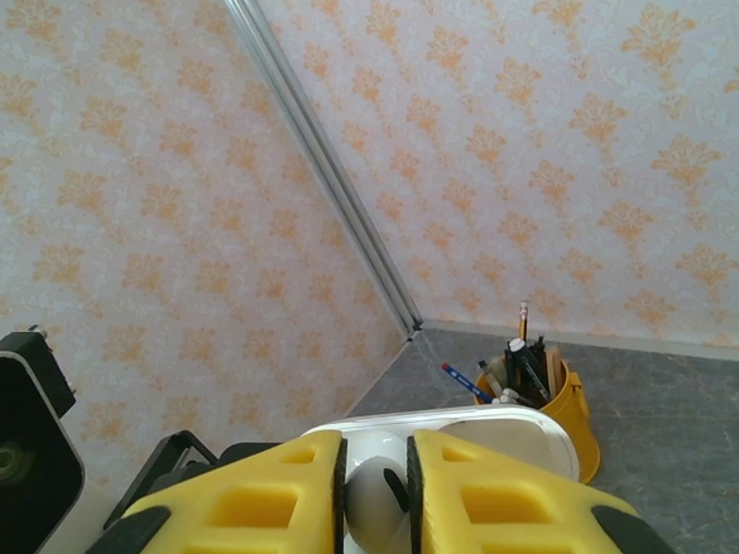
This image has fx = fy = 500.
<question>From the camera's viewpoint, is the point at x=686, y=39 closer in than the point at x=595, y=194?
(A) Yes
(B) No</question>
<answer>A</answer>
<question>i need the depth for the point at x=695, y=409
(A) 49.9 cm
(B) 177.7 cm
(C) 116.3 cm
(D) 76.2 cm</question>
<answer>A</answer>
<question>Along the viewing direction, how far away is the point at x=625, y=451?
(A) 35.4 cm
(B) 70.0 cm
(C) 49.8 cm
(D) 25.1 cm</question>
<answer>C</answer>
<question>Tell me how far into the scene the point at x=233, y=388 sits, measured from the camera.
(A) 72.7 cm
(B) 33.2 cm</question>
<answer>A</answer>
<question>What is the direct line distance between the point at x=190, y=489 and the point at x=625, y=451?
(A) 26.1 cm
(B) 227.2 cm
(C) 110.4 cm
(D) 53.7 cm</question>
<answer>D</answer>
